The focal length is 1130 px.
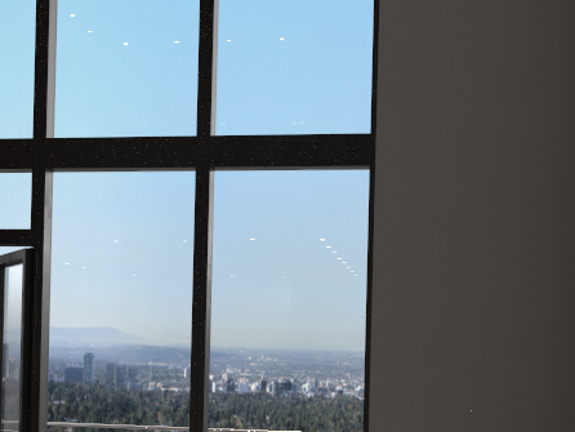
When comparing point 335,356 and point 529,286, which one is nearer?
point 529,286

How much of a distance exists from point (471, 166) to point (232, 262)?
1252mm

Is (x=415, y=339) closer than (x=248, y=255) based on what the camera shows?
Yes

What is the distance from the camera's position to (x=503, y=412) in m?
5.16

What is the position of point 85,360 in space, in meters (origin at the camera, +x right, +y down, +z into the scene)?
(-1.04, 0.74, 5.71)

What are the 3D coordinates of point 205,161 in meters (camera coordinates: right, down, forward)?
(-0.41, -0.26, 5.65)

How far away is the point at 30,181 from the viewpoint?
587 cm

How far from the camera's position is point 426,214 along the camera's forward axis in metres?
5.32

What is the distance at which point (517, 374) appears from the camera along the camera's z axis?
5.17 m

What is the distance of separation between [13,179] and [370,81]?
1.90 metres

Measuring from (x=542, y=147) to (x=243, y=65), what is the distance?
153 centimetres

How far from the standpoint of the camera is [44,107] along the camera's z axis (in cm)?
579

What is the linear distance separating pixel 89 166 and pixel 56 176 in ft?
0.79

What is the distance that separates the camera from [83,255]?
578cm

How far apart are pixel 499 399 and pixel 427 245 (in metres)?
0.78

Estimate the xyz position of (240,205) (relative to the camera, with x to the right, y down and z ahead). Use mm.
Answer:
(-238, -48, 5706)

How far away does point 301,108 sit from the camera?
573 cm

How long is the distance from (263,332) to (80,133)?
140cm

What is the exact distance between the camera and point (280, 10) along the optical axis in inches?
228

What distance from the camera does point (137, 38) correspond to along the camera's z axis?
5881 millimetres

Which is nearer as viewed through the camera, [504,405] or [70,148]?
[504,405]
